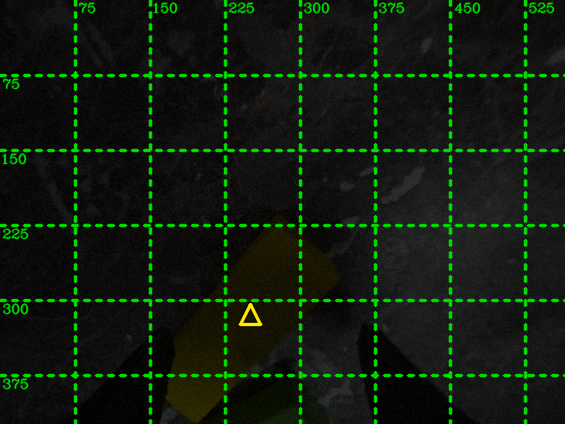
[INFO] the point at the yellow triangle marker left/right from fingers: left: 0.4 centimeters
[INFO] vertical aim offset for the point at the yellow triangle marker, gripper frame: up: 1.0 centimeters
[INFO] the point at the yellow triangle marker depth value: 9.2 centimeters
